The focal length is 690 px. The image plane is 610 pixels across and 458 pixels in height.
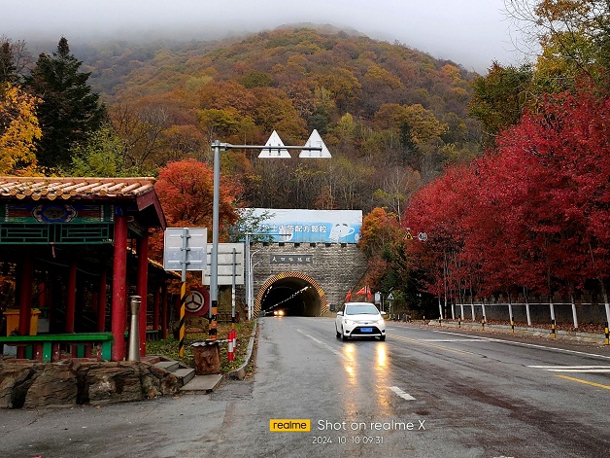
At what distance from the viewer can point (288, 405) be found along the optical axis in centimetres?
1069

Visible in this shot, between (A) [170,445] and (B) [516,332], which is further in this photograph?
(B) [516,332]

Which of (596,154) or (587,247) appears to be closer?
(596,154)

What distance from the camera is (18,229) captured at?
12.9 metres

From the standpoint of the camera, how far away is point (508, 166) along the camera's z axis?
28.3 metres

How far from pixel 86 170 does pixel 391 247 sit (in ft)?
111

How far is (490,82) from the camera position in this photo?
4676 centimetres

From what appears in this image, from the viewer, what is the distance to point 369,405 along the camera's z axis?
10.3 meters

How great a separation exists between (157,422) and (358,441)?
325 cm

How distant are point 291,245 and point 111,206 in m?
59.1

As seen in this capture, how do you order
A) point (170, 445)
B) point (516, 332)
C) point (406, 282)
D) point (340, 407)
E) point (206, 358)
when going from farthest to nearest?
point (406, 282) → point (516, 332) → point (206, 358) → point (340, 407) → point (170, 445)

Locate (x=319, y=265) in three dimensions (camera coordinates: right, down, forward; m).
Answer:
(1.52, 3.87, 71.92)

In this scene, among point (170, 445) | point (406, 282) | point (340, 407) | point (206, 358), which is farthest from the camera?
point (406, 282)

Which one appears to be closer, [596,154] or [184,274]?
[184,274]

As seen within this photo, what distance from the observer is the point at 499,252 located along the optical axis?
3226cm

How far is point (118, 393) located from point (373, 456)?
246 inches

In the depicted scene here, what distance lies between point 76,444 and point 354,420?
3.40m

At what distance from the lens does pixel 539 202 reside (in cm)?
2730

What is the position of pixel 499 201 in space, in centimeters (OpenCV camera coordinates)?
(877, -122, 3037)

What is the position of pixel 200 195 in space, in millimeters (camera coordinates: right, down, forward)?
(-4847, -1542, 32400)

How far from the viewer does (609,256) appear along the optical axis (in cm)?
2662

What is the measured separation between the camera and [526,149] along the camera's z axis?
27.2 meters

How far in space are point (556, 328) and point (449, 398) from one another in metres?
21.2
